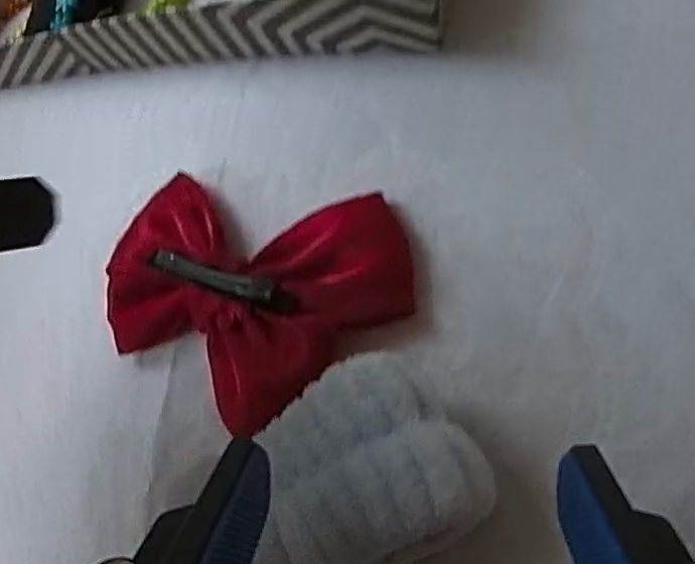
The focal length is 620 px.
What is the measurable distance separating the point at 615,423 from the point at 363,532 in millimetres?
77

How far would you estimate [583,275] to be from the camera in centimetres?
17.4

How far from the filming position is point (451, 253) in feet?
0.619

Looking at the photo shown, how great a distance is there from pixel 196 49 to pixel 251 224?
0.305ft

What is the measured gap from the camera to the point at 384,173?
20.7cm

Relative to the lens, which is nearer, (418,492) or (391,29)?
(418,492)

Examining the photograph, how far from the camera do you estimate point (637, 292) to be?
0.167 meters

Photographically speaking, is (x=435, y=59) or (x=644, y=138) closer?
(x=644, y=138)

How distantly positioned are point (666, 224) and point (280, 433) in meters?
0.130

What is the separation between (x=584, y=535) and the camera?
9.7 centimetres

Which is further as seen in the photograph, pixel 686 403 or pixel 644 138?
pixel 644 138

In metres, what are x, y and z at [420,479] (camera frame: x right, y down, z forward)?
(0.016, 0.044, 0.132)

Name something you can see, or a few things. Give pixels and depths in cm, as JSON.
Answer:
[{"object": "white scrunchie", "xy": [375, 465], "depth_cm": 13.5}]

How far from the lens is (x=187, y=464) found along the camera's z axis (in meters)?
0.189

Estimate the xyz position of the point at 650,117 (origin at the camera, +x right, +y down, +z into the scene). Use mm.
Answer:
(102, -57, 186)

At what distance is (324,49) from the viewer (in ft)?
0.766

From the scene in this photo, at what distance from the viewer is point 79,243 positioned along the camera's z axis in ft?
0.792

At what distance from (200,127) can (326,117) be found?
56 millimetres
